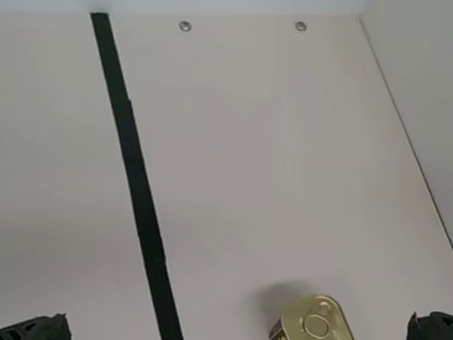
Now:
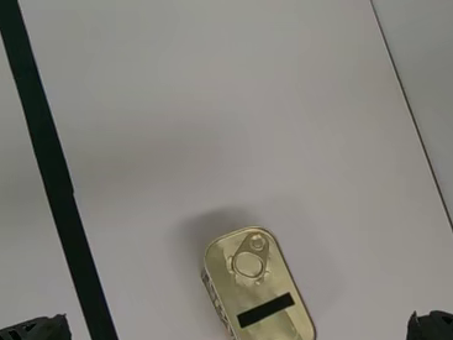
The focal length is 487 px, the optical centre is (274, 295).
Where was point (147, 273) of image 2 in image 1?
[223, 332]
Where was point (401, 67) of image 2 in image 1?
[431, 179]
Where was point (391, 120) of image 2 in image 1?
[424, 220]
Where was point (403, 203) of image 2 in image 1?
[436, 287]
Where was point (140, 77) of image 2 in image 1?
[223, 173]
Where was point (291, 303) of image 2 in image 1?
out of view
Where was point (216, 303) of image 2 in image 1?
out of view
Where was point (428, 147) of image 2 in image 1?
out of view
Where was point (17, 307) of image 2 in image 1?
out of view
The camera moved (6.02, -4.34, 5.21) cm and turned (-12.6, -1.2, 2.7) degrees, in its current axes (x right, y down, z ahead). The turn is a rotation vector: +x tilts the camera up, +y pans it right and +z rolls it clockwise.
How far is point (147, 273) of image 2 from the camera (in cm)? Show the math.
In image 1: (223, 332)
Lens distortion: small
With the camera's turn undone = (223, 332) rotated by (12.6, 1.2, -2.7) degrees = (232, 227)
Disparity in x = 232 - 147 = 85 px
Pixels from centre = 232 - 274 = -42 px
Depth = (focal length × move right - pixels from centre × move ahead) / disparity = (487 × 6.02 - (-42) × 5.21) / 85 = (2931.74 - (-218.82)) / 85 = 3150.56 / 85 = 37.1 cm
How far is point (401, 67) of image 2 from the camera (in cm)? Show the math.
In image 1: (431, 179)
Lens distortion: small
With the camera's turn undone = (431, 179) rotated by (12.6, 1.2, -2.7) degrees = (447, 48)
Disparity in x = 447 - 401 = 46 px
Pixels from centre = 447 - 274 = 173 px
Depth = (focal length × move right - pixels from centre × move ahead) / disparity = (487 × 6.02 - 173 × 5.21) / 46 = (2931.74 - 901.33) / 46 = 2030.41 / 46 = 44.1 cm
